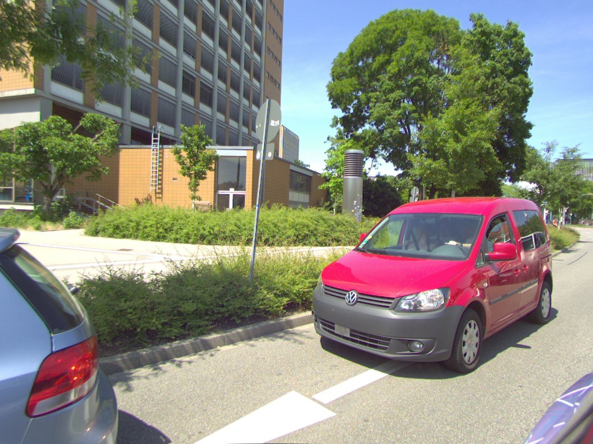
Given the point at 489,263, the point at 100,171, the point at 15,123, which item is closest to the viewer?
the point at 489,263

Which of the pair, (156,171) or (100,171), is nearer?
(100,171)

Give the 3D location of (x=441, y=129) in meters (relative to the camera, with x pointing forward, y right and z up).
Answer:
(11.30, 4.34, 2.67)

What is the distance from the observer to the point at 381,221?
5338mm

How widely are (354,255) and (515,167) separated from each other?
35.4 meters

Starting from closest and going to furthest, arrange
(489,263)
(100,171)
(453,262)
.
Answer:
(453,262) → (489,263) → (100,171)

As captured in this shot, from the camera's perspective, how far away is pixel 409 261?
4.04 metres

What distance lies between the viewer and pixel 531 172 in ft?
62.5

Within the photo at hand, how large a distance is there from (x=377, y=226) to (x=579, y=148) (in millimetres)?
30085

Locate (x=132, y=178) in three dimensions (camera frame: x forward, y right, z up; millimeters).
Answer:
(23652, -10812, 2797)

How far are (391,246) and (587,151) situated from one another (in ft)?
99.1

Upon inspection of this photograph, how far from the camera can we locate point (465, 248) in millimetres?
4321

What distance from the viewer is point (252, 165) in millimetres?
22265

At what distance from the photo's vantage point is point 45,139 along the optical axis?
18261mm

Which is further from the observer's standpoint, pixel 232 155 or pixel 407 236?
pixel 232 155

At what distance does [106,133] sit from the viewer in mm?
19348

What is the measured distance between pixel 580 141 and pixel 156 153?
97.2 ft

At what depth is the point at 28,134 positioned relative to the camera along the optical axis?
61.3 ft

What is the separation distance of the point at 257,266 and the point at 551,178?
19.1 meters

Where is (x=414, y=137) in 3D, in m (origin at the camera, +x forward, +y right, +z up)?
(10.94, 3.43, 2.38)

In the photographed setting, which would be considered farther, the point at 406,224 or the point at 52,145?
the point at 52,145

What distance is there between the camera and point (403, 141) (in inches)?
1311

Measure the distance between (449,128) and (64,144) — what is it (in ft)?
59.0
